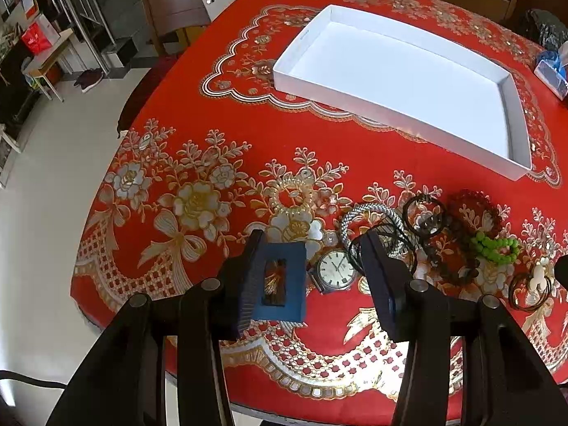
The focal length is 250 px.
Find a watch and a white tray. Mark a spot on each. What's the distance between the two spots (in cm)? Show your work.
Watch: pixel (333, 273), depth: about 19.6 cm
White tray: pixel (394, 73), depth: about 31.6 cm
Gap in the image plane: about 24.2 cm
Depth gap = 31.6 - 19.6 = 12.0 cm
Straight-line distance = sqrt(gap in the image plane^2 + depth gap^2) = sqrt(24.2^2 + 12.0^2) = 27.0 cm
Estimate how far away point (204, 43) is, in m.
0.352
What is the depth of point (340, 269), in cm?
19.8
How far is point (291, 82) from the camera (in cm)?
27.3
